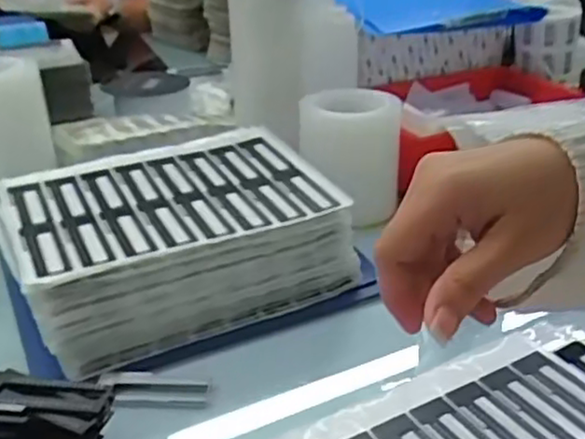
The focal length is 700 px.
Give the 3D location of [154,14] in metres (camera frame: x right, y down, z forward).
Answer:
(-0.307, -0.455, 1.569)

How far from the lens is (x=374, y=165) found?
0.739 m

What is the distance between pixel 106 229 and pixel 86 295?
0.240 ft

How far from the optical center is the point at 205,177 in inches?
26.00

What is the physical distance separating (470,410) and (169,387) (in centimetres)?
22.0

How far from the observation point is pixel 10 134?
0.794 meters

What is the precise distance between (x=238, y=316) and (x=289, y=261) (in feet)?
0.205

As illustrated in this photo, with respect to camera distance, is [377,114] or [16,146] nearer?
[377,114]

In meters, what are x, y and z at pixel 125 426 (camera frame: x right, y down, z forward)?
(-0.118, 0.146, 0.498)

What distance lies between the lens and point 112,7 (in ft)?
5.217

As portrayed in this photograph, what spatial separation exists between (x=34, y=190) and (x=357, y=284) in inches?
12.05

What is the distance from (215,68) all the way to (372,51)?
1.581 feet

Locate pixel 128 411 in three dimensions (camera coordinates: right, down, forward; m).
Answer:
(-0.118, 0.138, 0.507)

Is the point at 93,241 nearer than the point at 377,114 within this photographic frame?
Yes

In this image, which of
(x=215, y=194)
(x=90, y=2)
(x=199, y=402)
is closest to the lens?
(x=199, y=402)

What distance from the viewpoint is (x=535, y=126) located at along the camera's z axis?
0.756 meters

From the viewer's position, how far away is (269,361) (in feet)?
1.878

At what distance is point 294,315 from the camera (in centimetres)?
60.6

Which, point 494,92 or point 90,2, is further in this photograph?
point 90,2

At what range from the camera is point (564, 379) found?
1.644 feet

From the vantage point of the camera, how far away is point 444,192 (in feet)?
1.032

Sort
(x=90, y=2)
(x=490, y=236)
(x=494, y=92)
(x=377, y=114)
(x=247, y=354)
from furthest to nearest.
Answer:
(x=90, y=2), (x=494, y=92), (x=377, y=114), (x=247, y=354), (x=490, y=236)

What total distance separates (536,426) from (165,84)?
74.6 cm
